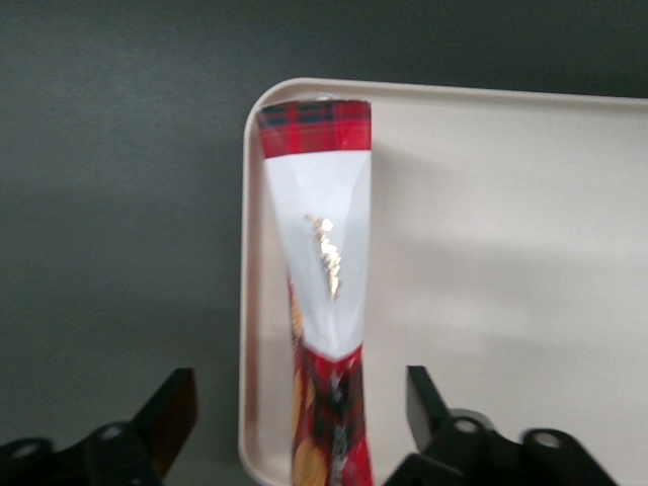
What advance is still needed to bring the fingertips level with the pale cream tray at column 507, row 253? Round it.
9 cm

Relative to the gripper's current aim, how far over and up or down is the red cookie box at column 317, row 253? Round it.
right by 1 cm / up by 5 cm

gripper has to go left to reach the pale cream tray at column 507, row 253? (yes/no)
no

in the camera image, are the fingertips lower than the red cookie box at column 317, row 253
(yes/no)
yes

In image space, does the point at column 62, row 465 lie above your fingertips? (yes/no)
no

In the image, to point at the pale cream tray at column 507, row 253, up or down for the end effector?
up

